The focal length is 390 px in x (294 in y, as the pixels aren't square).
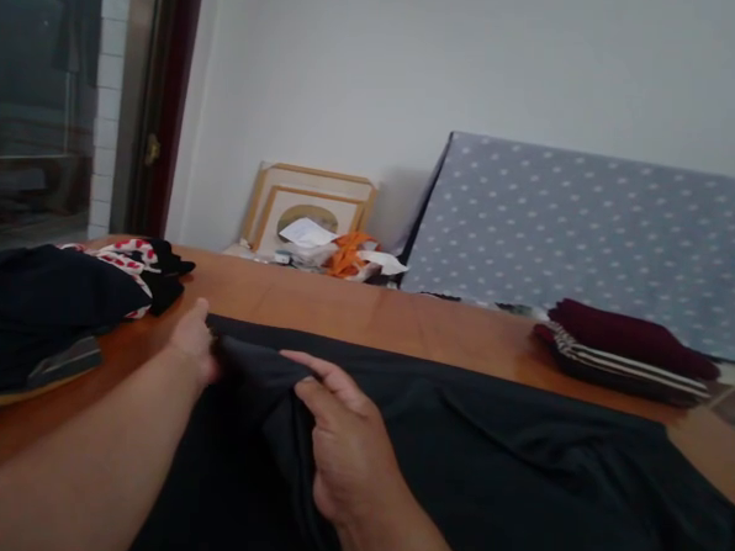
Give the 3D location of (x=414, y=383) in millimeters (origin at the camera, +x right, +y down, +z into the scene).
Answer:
(54, 185, 570)

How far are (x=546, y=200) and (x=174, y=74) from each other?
1.35 m

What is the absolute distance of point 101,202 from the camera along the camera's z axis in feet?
4.33

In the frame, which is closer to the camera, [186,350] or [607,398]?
[186,350]

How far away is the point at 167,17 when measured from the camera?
0.96 meters

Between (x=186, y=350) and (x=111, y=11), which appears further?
(x=111, y=11)

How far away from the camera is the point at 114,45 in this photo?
100.9cm

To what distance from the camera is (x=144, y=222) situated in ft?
4.33

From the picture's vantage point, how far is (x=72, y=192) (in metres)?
1.49

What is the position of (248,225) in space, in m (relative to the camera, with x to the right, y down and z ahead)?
(-0.520, -0.287, 1.627)

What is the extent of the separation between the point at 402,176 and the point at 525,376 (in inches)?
42.37

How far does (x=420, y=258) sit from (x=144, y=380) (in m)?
1.23

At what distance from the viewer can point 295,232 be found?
5.002 feet

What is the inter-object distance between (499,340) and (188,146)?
144.7 centimetres

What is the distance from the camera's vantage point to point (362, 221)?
1613 mm

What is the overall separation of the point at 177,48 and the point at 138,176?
0.57 m

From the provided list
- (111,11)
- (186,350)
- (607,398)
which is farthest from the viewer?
(111,11)

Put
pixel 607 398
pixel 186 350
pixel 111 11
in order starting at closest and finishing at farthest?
pixel 186 350 → pixel 607 398 → pixel 111 11

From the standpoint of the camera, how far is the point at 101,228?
1.39 meters

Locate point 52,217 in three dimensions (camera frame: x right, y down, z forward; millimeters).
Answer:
(-1476, -349, 1571)

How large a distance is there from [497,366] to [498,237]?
892 mm

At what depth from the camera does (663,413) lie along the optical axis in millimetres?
712

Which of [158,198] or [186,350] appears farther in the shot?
[158,198]
